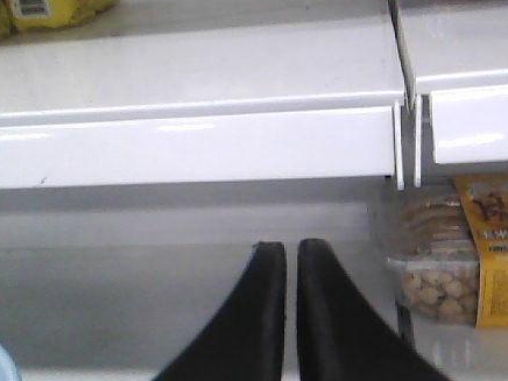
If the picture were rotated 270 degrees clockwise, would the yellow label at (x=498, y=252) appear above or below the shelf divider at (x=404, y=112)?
above
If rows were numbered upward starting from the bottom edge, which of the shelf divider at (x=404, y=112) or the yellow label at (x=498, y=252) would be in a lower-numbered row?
the yellow label
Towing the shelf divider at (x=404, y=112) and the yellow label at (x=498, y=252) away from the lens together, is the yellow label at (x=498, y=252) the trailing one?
no
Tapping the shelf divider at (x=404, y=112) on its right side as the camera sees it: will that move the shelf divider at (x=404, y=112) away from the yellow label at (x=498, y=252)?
yes
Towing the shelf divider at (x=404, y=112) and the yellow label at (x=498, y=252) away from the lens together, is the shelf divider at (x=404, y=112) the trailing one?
yes
